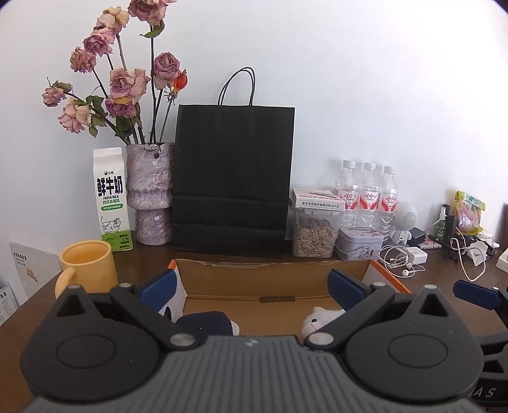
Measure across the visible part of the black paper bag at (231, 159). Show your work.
True size ≈ 24.7 cm
Edge pixels: (174, 156), (290, 164)
Size in pixels = √((290 - 174)² + (164 - 156)²) = 116 px
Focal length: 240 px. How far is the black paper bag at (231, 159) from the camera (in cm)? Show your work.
Distance = focal length × true size / size in pixels = 240 × 24.7 / 116 = 51.1 cm
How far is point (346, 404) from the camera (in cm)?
3.4
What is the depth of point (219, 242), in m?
0.524
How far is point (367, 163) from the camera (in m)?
0.561
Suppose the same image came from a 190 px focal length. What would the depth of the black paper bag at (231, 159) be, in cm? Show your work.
Distance = focal length × true size / size in pixels = 190 × 24.7 / 116 = 40.5 cm
